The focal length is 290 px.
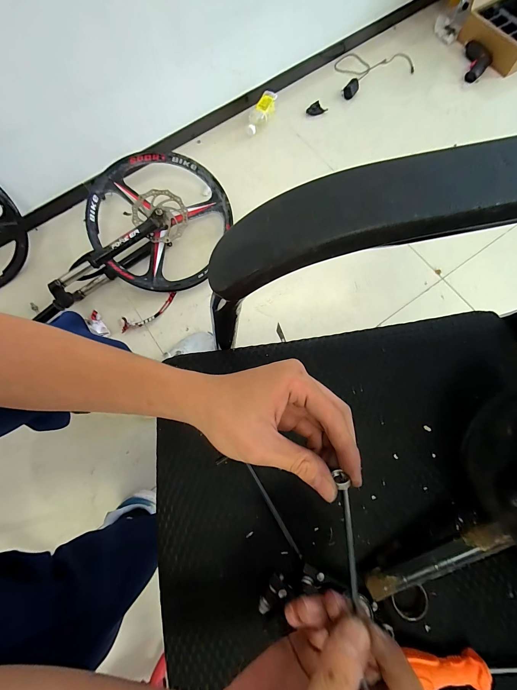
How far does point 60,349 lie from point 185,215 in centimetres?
72.3

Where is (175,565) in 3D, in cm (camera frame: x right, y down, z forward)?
(-8.1, 21.4, 27.8)

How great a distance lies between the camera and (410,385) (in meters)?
0.32

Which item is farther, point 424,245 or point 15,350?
point 424,245

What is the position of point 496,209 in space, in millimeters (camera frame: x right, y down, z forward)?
(122, -70, 147)

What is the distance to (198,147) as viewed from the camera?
1.03m

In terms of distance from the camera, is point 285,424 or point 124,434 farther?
point 124,434

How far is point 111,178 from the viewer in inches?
32.54

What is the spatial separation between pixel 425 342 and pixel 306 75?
49.68 inches

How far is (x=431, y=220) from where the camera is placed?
0.15 meters

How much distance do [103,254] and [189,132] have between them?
588 millimetres

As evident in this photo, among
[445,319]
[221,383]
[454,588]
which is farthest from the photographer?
[445,319]

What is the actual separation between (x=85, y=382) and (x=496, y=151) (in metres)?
0.30

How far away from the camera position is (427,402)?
0.32m

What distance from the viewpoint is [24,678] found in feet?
0.64

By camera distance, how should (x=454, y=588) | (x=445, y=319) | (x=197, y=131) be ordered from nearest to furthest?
(x=454, y=588) < (x=445, y=319) < (x=197, y=131)

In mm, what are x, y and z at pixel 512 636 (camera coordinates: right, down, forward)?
(230, 263, 257)

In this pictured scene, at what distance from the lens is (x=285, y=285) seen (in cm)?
83.1

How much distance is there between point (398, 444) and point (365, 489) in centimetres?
5.9

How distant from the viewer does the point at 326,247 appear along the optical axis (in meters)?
0.15

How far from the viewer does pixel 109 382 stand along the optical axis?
0.22m

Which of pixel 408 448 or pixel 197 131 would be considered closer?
pixel 408 448

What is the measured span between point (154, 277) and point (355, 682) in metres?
0.85
